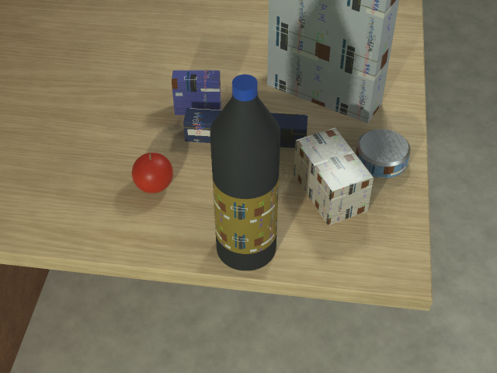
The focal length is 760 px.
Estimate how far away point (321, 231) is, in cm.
114.0
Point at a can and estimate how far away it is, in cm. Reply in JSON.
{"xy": [384, 152], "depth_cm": 120.2}
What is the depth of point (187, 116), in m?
1.25
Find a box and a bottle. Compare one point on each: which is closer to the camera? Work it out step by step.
Box: pixel (332, 176), depth ≈ 111.1 cm
Bottle: pixel (245, 178), depth ≈ 94.8 cm
Depths: 94.8 < 111.1
Answer: bottle
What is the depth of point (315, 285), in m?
1.07
